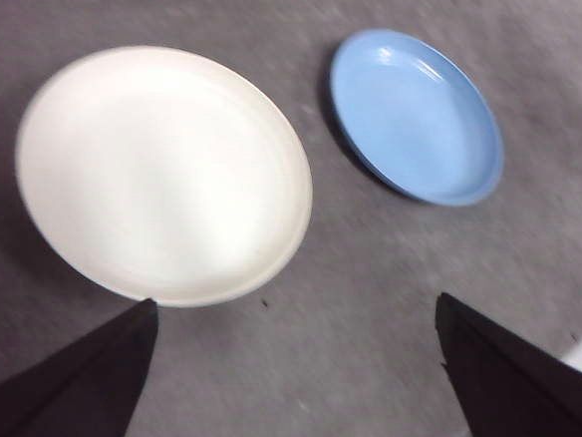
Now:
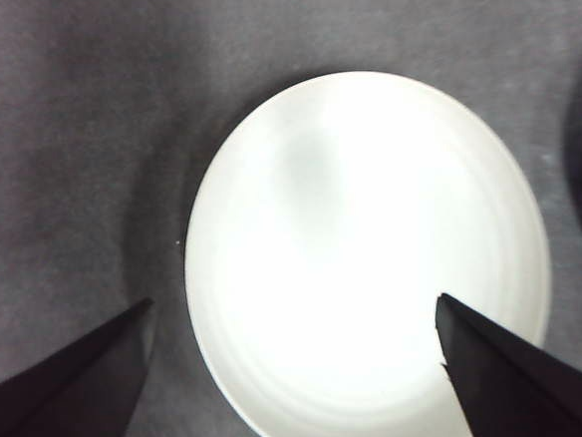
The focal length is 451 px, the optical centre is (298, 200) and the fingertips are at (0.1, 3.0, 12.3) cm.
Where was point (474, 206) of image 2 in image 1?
[254, 137]
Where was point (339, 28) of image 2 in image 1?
[134, 33]
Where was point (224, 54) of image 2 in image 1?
[43, 51]
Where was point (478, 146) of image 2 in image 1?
[249, 97]
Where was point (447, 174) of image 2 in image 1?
[231, 118]
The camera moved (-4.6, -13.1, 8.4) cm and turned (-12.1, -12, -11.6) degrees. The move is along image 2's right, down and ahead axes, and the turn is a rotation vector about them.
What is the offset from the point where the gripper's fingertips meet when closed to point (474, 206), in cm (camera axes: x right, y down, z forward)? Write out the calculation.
Same point in image 1: (254, 137)
Lens distortion: small
With the camera's turn undone = (254, 137) rotated by (12.1, 12, 11.6) degrees = (373, 37)
Parallax in y = 37 − 206 = -169 px
Pixels from centre = 37 − 200 = -163 px
Depth = (focal length × move down − pixels from centre × move ahead) ÷ parallax = (451 × (-13.1) − (-163) × 8.4) ÷ (-169) = (-5908.1 − (-1369.2)) ÷ (-169) = -4538.9 ÷ (-169) = 26.9 cm
Right of the camera = (x − centre x) × depth ÷ focal length = (474 − 298) × 26.9 ÷ 451 = 10.5 cm
Down from the camera = (y − centre y) × depth ÷ focal length = (206 − 200) × 26.9 ÷ 451 = 0.4 cm
From the fingertips = (right, down, depth) − fingertips = (10.5, 0.4, 26.9) − (0.1, 3.0, 12.3) = (10.4, -2.6, 14.6) cm
Would the fingertips close on that exact spot? no
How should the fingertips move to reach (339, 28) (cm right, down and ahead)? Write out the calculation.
Same point in image 1: (134, 33)
Lens distortion: small
With the camera's turn undone = (134, 33) rotated by (12.1, 12, 11.6) degrees = (271, -98)
Parallax in y = -98 − 28 = -126 px
Pixels from centre = -98 − 200 = -298 px
Depth = (focal length × move down − pixels from centre × move ahead) ÷ parallax = (451 × (-13.1) − (-298) × 8.4) ÷ (-126) = (-5908.1 − (-2503.2)) ÷ (-126) = -3404.9 ÷ (-126) = 27.0 cm
Right of the camera = (x − centre x) × depth ÷ focal length = (339 − 298) × 27.0 ÷ 451 = 2.5 cm
Down from the camera = (y − centre y) × depth ÷ focal length = (28 − 200) × 27.0 ÷ 451 = -10.3 cm
From the fingertips = (right, down, depth) − fingertips = (2.5, -10.3, 27.0) − (0.1, 3.0, 12.3) = (2.4, -13.3, 14.7) cm
Would the fingertips close on that exact spot? no
